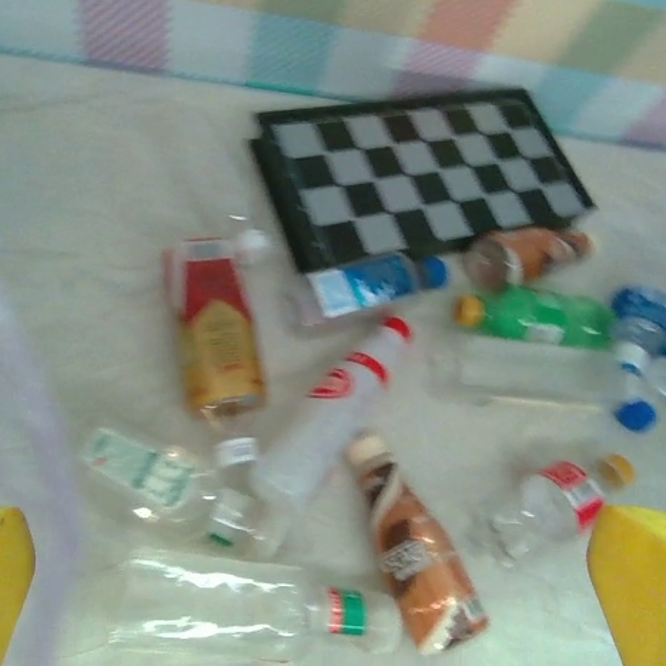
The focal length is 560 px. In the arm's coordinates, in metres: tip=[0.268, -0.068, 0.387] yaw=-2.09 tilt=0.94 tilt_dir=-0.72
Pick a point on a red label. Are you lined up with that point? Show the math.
Red label: at (214, 331)
Spot straight below the gripper: (181, 587)
Offset right in the image ≈ 0.007 m
Offset up in the image ≈ 0.179 m
Image right, in the arm's axes = (cos(yaw), sin(yaw)) = (cos(-2.09), sin(-2.09)) = (-0.496, -0.868)
Image up, in the arm's axes = (-sin(yaw), cos(yaw)) = (0.868, -0.496)
Move = offset right × image right + offset up × image up = 0.007 × (-0.496, -0.868) + 0.179 × (0.868, -0.496) = (0.152, -0.095) m
New position = tip + move = (0.268, -0.068) + (0.152, -0.095) = (0.420, -0.163) m
Length of the move = √(0.152² + (-0.095)²) = 0.179 m
Lined up (within 0.02 m)? 0.179 ≥ 0.02, so no
